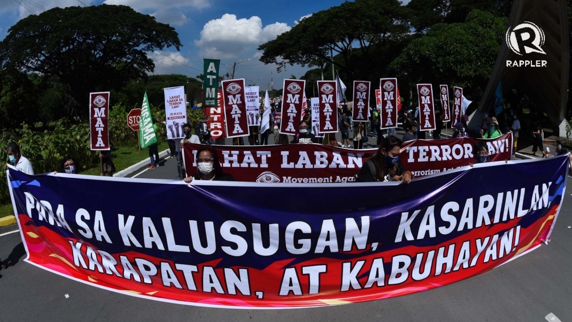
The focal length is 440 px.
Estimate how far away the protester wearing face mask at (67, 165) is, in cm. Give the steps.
Edges: (53, 171), (77, 171)
Real size: about 33.9 cm
Size in the image = 77 - 53 = 24 px
Depth = focal length * real size / size in the image = 440 * 33.9 / 24 = 621.5 cm
